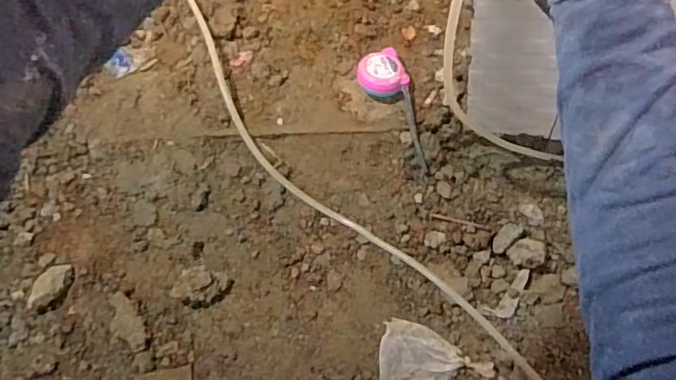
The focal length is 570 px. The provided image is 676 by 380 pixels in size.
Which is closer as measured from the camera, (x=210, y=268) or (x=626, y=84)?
(x=626, y=84)

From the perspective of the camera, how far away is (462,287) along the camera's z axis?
0.727 m

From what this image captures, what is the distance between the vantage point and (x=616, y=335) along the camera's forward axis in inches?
11.64

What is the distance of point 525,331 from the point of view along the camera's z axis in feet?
2.316

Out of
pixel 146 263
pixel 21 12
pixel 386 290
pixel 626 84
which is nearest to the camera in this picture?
pixel 21 12

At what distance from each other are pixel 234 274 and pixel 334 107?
0.268m

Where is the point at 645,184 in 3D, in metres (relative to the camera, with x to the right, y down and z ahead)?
(0.151, -0.002, 0.259)

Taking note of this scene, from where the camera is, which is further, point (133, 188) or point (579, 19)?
point (133, 188)

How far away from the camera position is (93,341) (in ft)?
2.699

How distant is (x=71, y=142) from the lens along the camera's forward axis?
2.907 ft

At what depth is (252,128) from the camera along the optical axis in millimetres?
821

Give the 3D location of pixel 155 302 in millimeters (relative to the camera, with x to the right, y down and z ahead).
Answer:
(-241, 153, 826)

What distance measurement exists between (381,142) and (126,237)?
0.380 meters

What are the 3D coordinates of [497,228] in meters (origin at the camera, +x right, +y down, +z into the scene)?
(0.214, 0.052, 0.739)

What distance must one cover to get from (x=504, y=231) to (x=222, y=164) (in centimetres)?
40.6

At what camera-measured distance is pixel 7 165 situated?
23.8cm

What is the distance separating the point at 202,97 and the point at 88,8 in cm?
64.9

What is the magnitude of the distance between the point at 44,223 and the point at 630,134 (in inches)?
32.81

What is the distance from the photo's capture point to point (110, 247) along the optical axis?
0.850 m

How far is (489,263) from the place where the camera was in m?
0.729

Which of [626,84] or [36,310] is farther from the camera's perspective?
[36,310]

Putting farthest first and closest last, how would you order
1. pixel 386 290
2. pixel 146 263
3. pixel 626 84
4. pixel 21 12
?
pixel 146 263 > pixel 386 290 > pixel 626 84 > pixel 21 12

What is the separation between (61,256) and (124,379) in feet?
0.648
